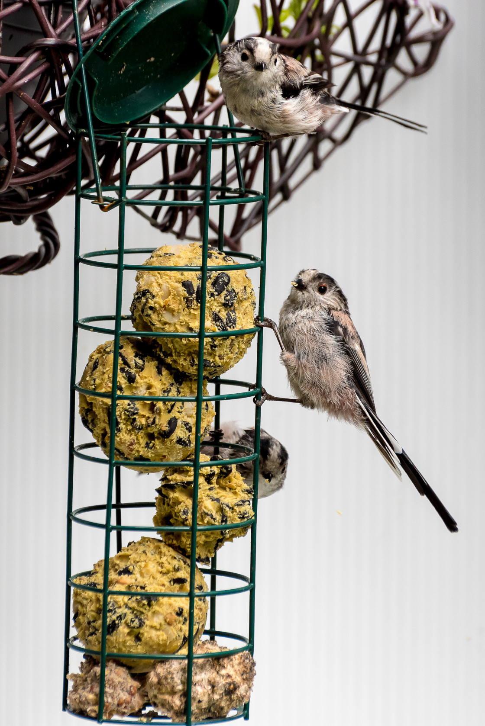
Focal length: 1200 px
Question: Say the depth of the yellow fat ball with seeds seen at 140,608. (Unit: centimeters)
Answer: 57.1 cm

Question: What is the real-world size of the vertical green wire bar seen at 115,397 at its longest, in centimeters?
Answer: 28.1 cm

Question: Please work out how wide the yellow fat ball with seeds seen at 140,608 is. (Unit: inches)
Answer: 2.6 in

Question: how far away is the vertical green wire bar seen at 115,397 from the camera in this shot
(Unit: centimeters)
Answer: 56.5 cm

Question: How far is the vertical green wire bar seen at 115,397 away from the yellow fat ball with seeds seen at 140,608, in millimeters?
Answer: 101 mm

